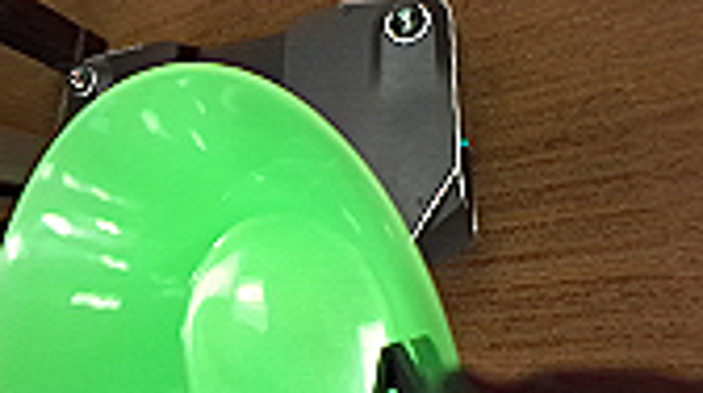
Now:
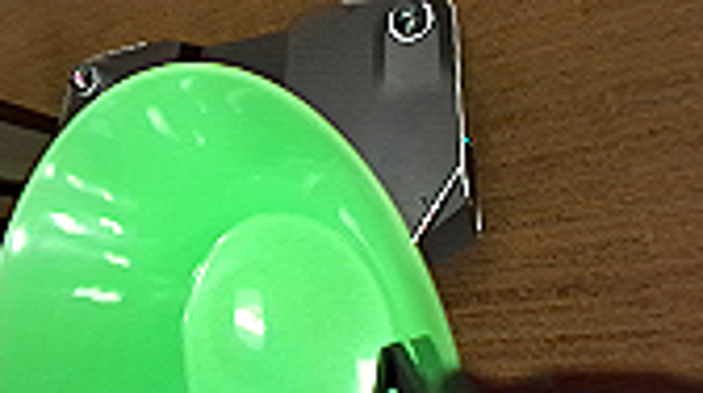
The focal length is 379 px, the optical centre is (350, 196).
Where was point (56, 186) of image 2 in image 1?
moved
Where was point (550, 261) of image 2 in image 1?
[541, 189]
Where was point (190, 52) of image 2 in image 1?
on the gripper
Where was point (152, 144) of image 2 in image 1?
moved
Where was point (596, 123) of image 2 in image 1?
[585, 57]
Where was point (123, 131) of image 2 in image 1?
moved
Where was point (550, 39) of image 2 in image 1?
out of view
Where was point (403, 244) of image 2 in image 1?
on the gripper
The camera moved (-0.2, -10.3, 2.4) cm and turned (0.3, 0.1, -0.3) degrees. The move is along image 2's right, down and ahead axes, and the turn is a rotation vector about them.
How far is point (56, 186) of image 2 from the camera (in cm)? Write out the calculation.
Match in image 1: it moved, so can't triangulate
Depth: about 17.6 cm
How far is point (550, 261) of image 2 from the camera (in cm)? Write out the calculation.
Match in image 1: (541, 189)
Lens distortion: small
With the camera's turn undone = (541, 189) rotated by (-0.3, -0.1, 0.3) degrees = (540, 192)
Parallax in y = 192 - 261 = -69 px
Pixels from centre = 192 - 196 = -4 px
Depth = (focal length * move down - pixels from centre * move ahead) / parallax = (379 * (-10.3) - (-4) * 2.4) / (-69) = (-3903.7 - (-9.6)) / (-69) = -3894.1 / (-69) = 56.4 cm
